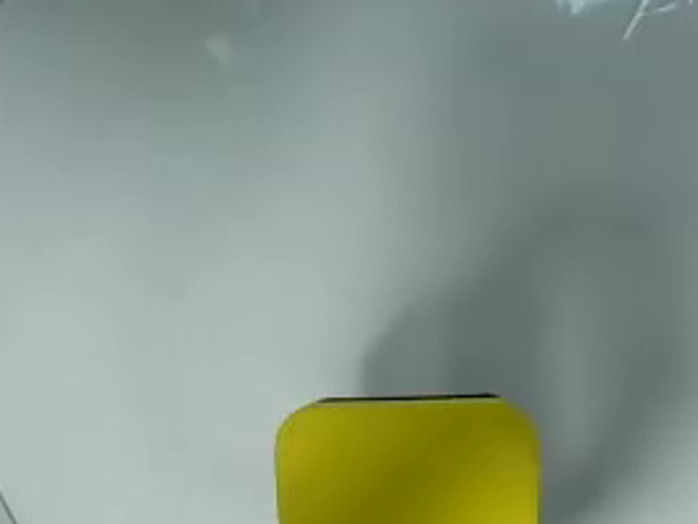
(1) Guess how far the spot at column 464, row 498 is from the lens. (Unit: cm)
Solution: Depth: 8.1cm.
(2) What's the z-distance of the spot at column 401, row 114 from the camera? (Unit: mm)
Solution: Depth: 168mm.
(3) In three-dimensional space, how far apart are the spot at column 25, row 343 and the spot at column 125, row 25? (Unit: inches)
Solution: It comes to 5.0in.
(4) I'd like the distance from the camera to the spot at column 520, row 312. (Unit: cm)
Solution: Roughly 15.0cm.
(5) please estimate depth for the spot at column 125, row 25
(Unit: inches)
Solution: Looks like 7.8in.
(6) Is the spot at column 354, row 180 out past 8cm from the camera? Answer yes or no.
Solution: Yes
